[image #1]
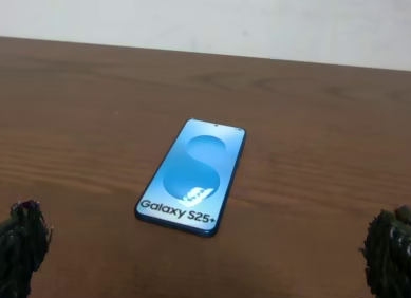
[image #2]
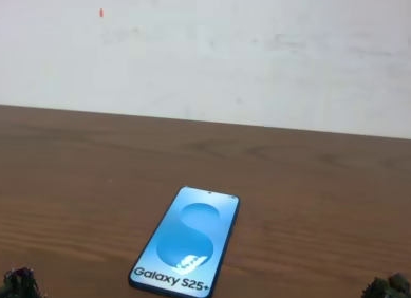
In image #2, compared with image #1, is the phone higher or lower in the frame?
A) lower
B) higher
A) lower
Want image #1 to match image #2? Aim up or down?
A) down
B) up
B) up
